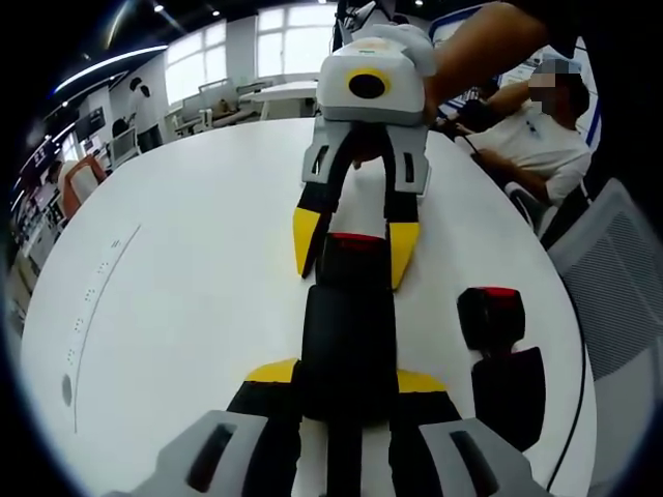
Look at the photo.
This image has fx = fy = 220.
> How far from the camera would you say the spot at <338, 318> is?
approx. 0.111 meters
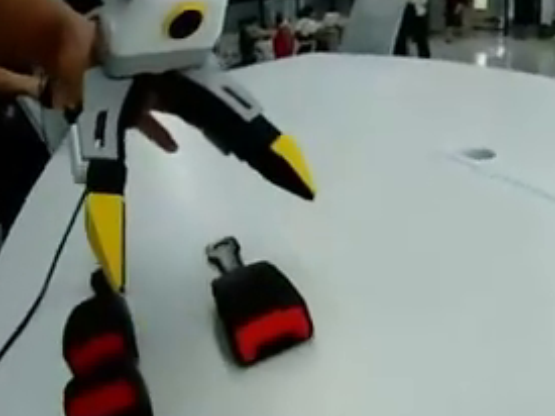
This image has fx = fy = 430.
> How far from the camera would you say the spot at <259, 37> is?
approx. 5.511 meters
